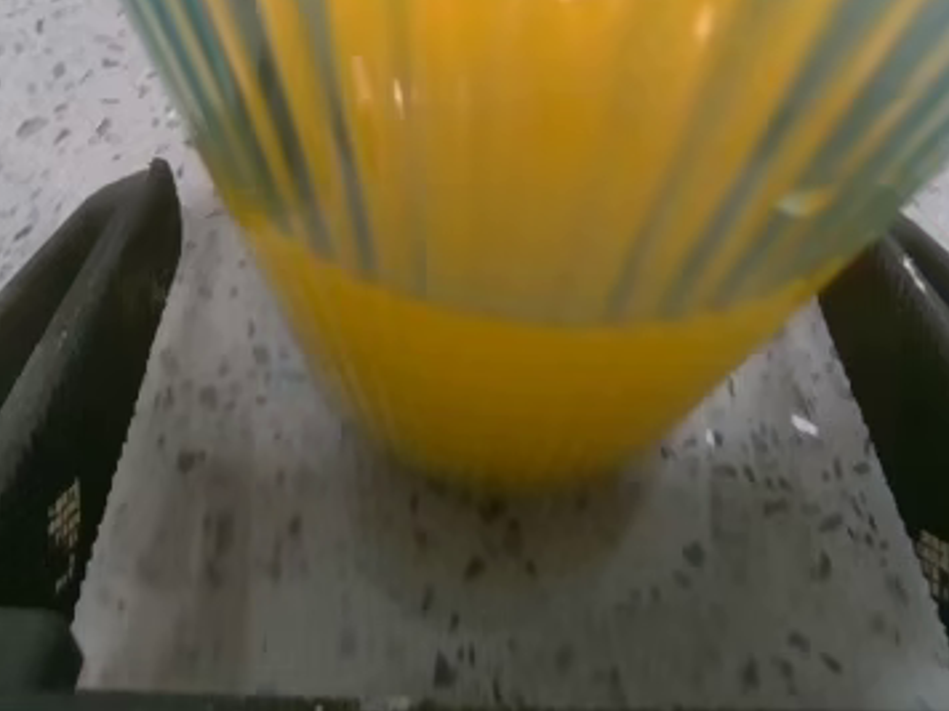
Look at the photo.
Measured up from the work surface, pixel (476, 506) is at 0.0 cm.
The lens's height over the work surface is 12.7 cm.
